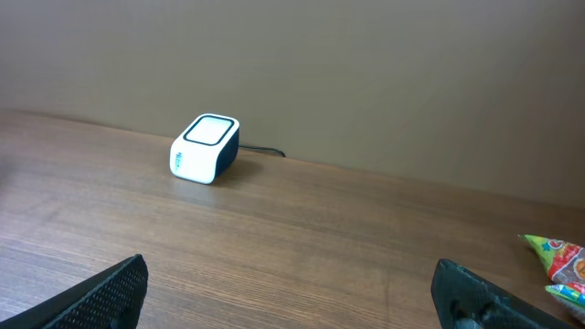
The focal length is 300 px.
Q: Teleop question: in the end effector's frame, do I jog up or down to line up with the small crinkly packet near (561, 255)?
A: down
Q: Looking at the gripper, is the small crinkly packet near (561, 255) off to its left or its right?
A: right
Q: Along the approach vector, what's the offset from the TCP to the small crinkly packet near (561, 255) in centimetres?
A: 21.6
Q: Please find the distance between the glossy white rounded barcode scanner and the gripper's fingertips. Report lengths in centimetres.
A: 43.0
